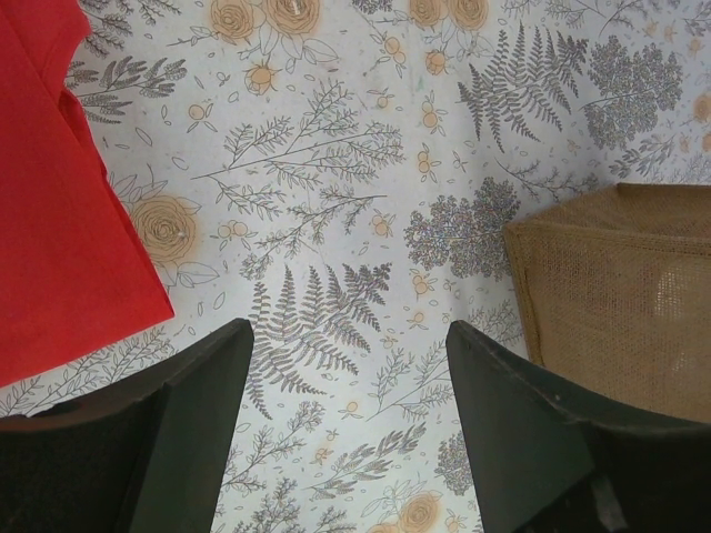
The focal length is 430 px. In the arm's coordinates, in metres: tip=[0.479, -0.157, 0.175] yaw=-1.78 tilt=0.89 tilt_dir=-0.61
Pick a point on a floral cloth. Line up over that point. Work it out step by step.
Floral cloth: pixel (322, 161)
Going straight down, the gripper lands at: (248, 283)
Gap right in the image ~ 0.052 m
Gap up in the image ~ 0.085 m
Image right, in the arm's axes = (cos(yaw), sin(yaw)) = (cos(-1.78), sin(-1.78)) = (-0.208, -0.978)
Image up, in the arm's axes = (-sin(yaw), cos(yaw)) = (0.978, -0.208)
Move = gap right * image right + gap up * image up = 0.052 * (-0.208, -0.978) + 0.085 * (0.978, -0.208) = (0.072, -0.069) m
Target = tip + move = (0.479, -0.157) + (0.072, -0.069) = (0.551, -0.226) m
Length of the move = sqrt(0.072**2 + (-0.069)**2) = 0.100 m
Lined up before the move (within 0.02 m)? 0.100 >= 0.02, so no
